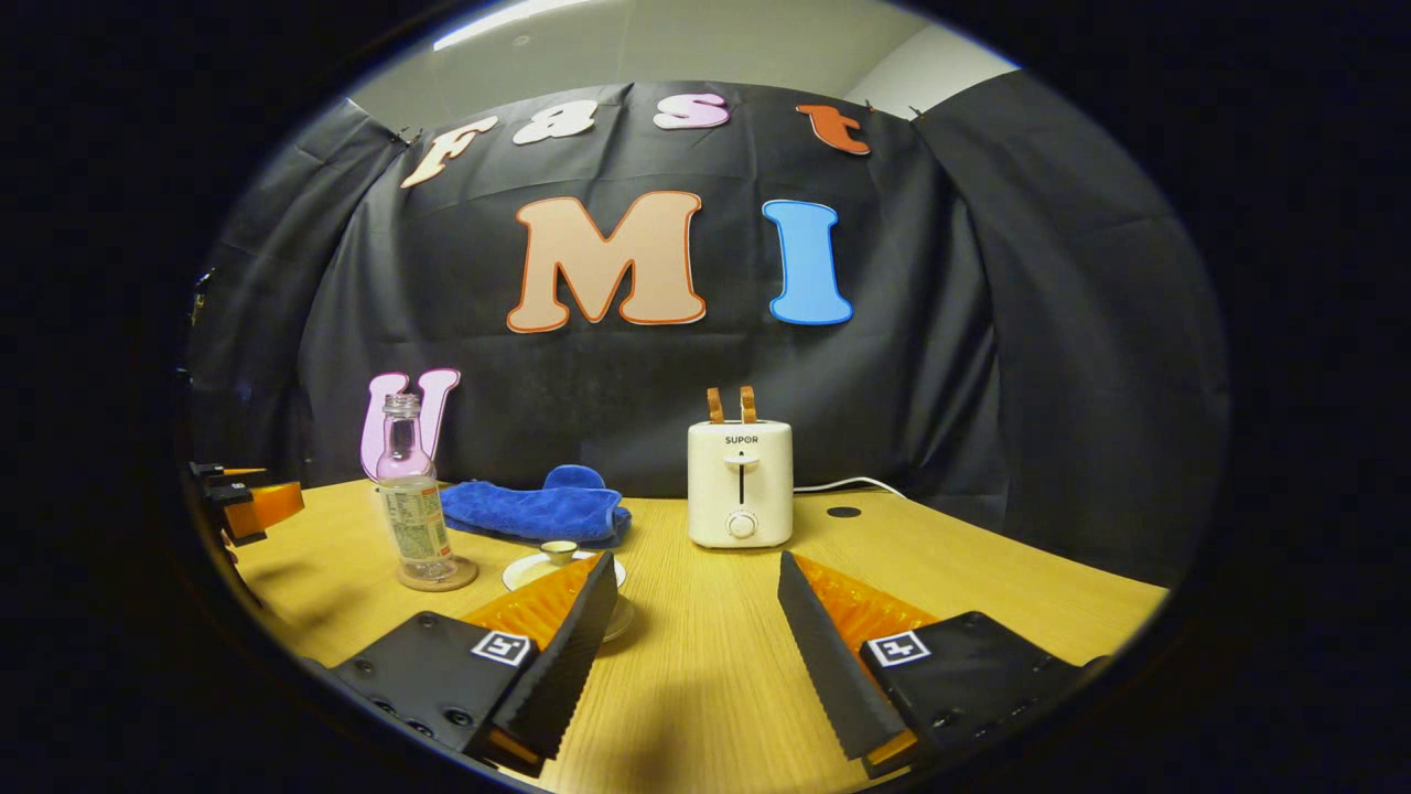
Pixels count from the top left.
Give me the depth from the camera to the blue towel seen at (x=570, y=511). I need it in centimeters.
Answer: 41.8 centimeters
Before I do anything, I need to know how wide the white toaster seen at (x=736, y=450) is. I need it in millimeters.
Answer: 123 millimeters
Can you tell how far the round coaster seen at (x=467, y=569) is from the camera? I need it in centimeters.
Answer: 27.0 centimeters
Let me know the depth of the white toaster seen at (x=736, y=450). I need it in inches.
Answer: 15.4 inches
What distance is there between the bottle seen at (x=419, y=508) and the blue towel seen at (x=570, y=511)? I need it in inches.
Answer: 8.4 inches
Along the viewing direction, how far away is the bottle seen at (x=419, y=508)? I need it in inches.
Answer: 9.0 inches
